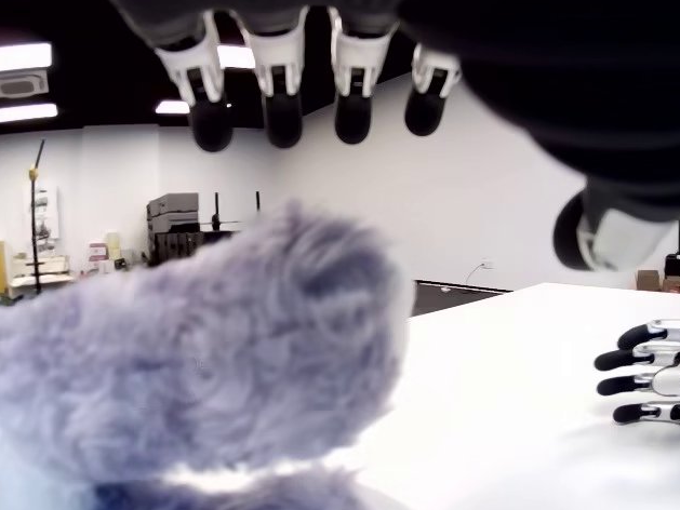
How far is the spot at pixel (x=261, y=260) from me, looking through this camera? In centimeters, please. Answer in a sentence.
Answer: Measured from the camera, the spot at pixel (x=261, y=260) is 8.0 centimeters away.
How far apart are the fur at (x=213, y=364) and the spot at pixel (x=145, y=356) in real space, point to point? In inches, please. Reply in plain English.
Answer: Straight-line distance, the fur at (x=213, y=364) to the spot at pixel (x=145, y=356): 0.5 inches.
